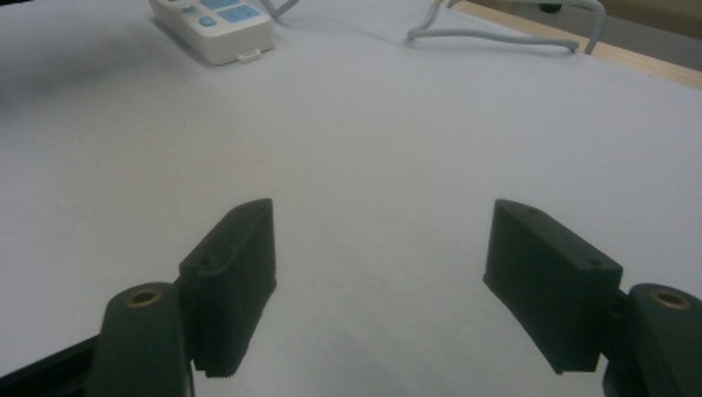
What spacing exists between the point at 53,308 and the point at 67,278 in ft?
0.055

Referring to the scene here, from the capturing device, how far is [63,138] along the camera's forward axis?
0.265 m

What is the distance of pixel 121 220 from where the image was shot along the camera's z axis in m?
0.216

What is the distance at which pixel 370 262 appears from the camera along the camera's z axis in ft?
0.658

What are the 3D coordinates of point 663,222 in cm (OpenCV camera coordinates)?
(19.5, 1.5, 22.3)

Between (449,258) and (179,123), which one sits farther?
(179,123)

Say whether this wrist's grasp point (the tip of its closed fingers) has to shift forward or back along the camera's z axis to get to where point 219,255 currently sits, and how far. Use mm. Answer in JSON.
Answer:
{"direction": "back", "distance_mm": 41}

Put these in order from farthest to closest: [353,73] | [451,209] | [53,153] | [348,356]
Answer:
[353,73]
[53,153]
[451,209]
[348,356]

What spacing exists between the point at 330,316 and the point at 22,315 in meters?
0.152

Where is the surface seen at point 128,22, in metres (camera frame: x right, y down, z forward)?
(-0.243, -0.193, 0.391)

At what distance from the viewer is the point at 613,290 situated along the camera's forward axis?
6.9 centimetres

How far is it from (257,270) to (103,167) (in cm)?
22.1

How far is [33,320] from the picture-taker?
6.90 inches

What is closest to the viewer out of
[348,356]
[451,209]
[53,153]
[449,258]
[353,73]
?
[348,356]

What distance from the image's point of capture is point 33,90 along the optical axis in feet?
0.999

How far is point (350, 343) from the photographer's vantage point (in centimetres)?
17.1

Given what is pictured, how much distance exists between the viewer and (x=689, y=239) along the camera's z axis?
0.705 feet

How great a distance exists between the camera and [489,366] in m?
0.165

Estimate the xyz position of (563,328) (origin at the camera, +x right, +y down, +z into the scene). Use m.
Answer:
(0.044, 0.027, 0.073)

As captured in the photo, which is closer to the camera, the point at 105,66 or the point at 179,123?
the point at 179,123

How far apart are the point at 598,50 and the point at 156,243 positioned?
0.449 meters

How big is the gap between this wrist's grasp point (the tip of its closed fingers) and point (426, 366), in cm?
9.2

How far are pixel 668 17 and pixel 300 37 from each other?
164.9 cm

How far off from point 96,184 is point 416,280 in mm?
213

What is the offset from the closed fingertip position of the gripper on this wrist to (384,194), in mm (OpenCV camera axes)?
(14, -9, 121)

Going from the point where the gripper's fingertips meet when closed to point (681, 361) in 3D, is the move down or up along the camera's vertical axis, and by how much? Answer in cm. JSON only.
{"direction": "down", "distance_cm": 1.7}

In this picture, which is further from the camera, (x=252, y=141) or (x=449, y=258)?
(x=252, y=141)
